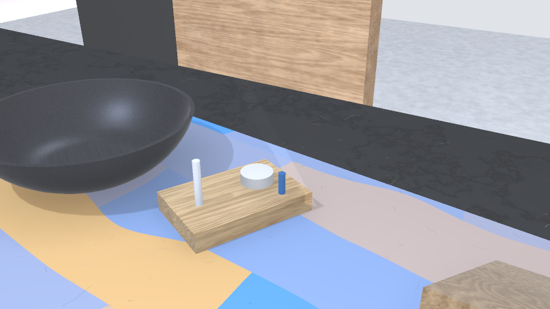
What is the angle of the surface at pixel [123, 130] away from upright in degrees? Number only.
57

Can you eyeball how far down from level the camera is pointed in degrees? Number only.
27

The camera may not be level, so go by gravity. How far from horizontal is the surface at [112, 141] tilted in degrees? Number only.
3

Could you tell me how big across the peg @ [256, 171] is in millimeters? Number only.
20

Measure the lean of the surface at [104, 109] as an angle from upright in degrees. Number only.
41

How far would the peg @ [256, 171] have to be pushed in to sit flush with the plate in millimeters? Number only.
7

